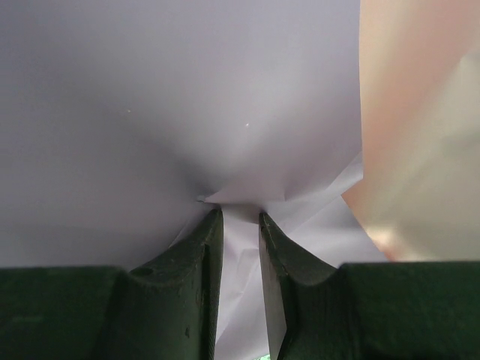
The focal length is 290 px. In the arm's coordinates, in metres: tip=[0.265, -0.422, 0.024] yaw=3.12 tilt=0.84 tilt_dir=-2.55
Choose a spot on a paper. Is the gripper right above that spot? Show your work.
Paper: pixel (145, 106)
Where the gripper would land: (229, 211)
Offset right in the picture ≈ -0.038 m
Offset up in the picture ≈ 0.059 m
Picture right, in the arm's axes = (cos(yaw), sin(yaw)) = (cos(3.12), sin(3.12)) = (-1.000, 0.022)
Picture up, in the arm's axes = (-sin(yaw), cos(yaw)) = (-0.022, -1.000)
Move = offset right · picture right + offset up · picture up = -0.038 · (-1.000, 0.022) + 0.059 · (-0.022, -1.000) = (0.037, -0.060) m
New position = tip + move = (0.265, -0.422) + (0.037, -0.060) = (0.302, -0.482) m
Distance to move = √(0.037² + (-0.060)²) = 0.070 m
Lined up (within 0.02 m)? 0.070 ≥ 0.02, so no
